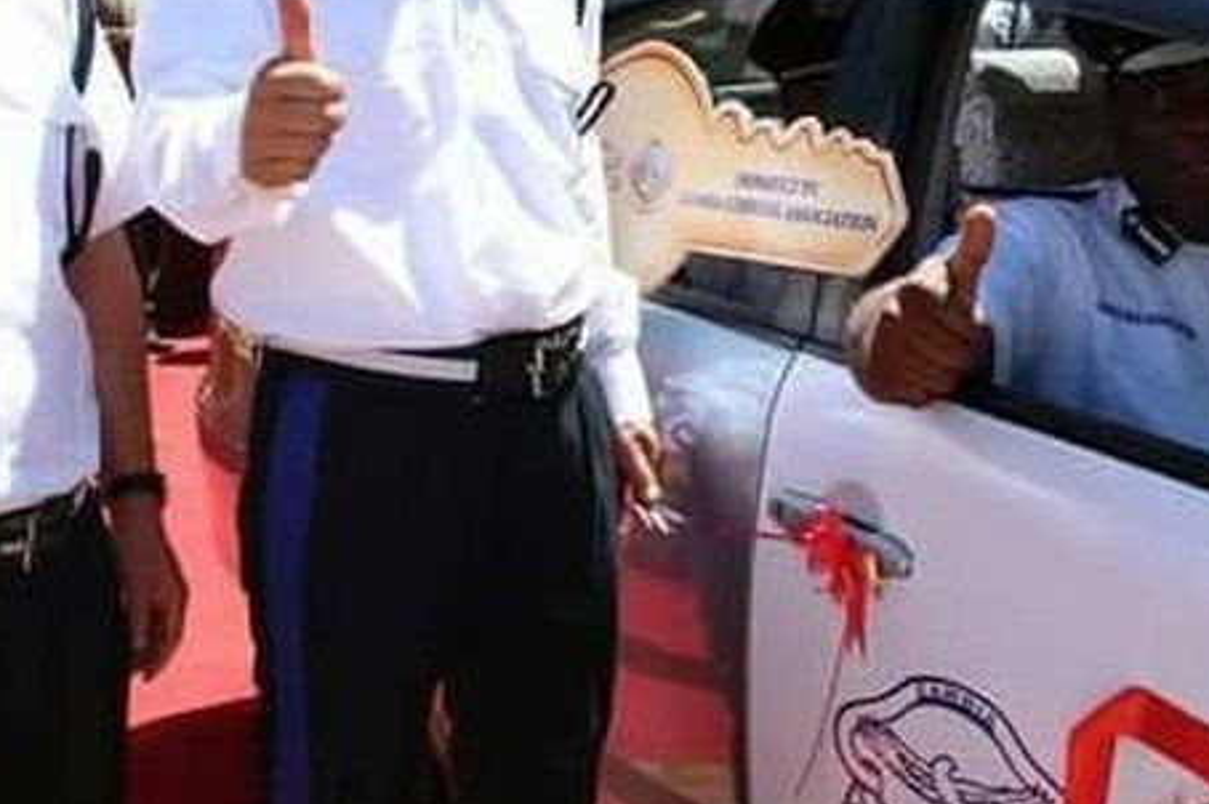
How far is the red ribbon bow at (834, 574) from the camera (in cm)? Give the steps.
Edges: (801, 516), (866, 649)
Actual size ≈ 14.9 cm
Size in pixels = √((866 - 801)² + (649 - 516)²) = 148 px
Focal length ≈ 2210 px
Distance = focal length × actual size / size in pixels = 2210 × 14.9 / 148 = 222.5 cm
